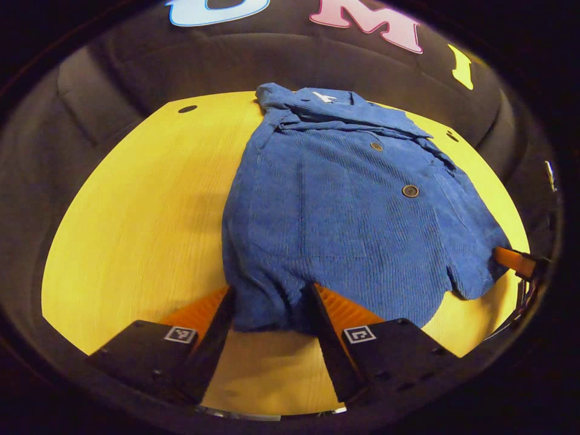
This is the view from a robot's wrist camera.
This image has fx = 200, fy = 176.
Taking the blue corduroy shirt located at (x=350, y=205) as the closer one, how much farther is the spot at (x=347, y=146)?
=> 2.3 inches
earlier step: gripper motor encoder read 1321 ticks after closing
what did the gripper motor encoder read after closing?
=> 1321 ticks
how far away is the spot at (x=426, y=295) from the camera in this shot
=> 5.3 inches
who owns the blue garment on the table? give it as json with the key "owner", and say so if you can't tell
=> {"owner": "can't tell from the photo"}
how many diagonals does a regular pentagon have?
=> a regular pentagon has five diagonals.
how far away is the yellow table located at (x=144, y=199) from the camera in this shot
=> 8.1 inches
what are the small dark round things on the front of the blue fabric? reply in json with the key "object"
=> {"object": "buttons"}
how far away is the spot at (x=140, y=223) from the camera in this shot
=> 7.2 inches
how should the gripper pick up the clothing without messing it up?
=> pinch a single edge of the fabric gently and lift slowly so it doesn't snag or bunch up.
